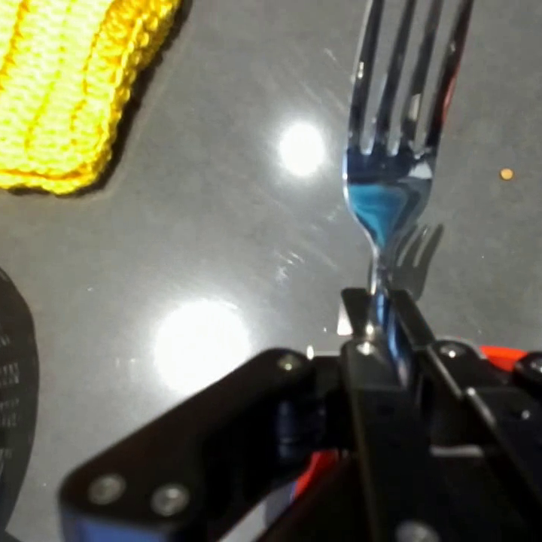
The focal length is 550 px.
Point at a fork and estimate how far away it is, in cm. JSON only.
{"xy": [388, 174], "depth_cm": 14.9}
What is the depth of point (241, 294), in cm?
25.8
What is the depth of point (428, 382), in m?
0.124
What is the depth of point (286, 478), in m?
0.119
